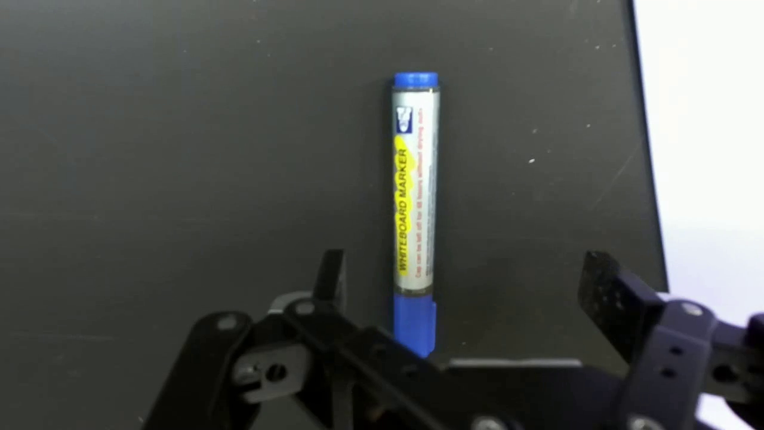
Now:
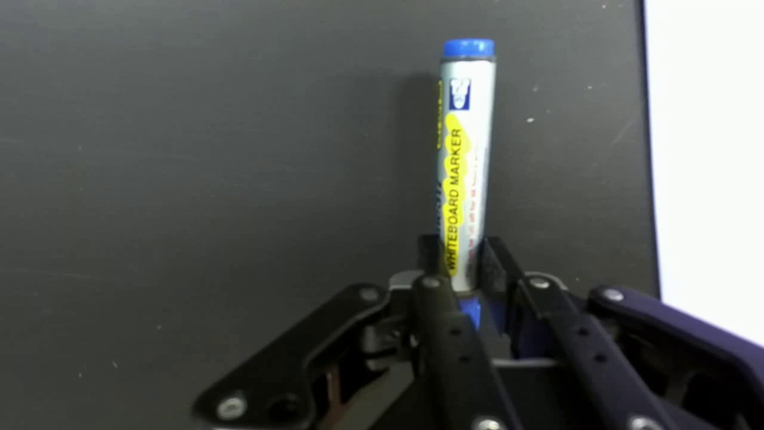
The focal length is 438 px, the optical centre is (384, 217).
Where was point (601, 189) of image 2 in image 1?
[606, 221]
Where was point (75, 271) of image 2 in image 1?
[97, 333]
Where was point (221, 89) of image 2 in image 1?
[227, 154]
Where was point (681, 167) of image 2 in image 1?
[684, 195]
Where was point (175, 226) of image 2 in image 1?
[191, 285]
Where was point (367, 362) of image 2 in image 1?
on the gripper
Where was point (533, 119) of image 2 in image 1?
[534, 159]
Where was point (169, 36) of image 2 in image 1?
[175, 107]
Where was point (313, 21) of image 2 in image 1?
[313, 83]
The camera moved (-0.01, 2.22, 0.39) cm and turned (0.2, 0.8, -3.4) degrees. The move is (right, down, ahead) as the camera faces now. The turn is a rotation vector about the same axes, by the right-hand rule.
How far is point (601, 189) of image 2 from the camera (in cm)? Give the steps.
Same point in image 1: (606, 221)
Lens distortion: small
Corrected for the turn = (606, 221) rotated by (-0.2, -0.8, 3.4) degrees = (598, 235)
Disparity in y = 235 − 189 = 46 px
Pixels from centre = 235 − 217 = 18 px
Depth = (focal length × move down − pixels from centre × move ahead) / disparity = (438 × 2.22 − 18 × 0.39) / 46 = (972.36 − 7.02) / 46 = 965.34 / 46 = 21.0 cm
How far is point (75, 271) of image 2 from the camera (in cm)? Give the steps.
Same point in image 1: (97, 333)
Lens distortion: small
Corrected for the turn = (97, 333) rotated by (-0.2, -0.8, 3.4) degrees = (81, 318)
Disparity in y = 318 − 271 = 47 px
Pixels from centre = 318 − 217 = 101 px
Depth = (focal length × move down − pixels from centre × move ahead) / disparity = (438 × 2.22 − 101 × 0.39) / 47 = (972.36 − 39.39) / 47 = 932.97 / 47 = 19.9 cm
